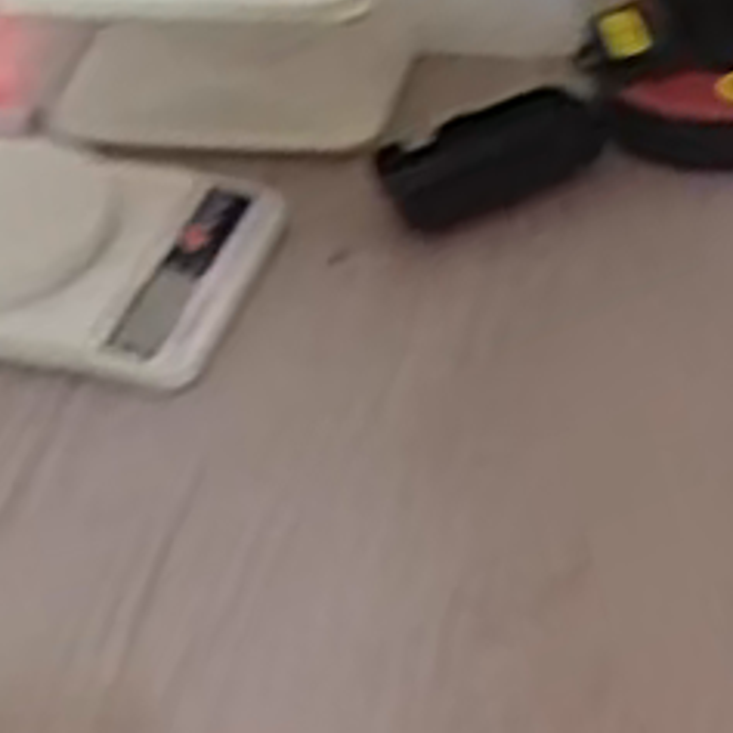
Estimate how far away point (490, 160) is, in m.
0.870
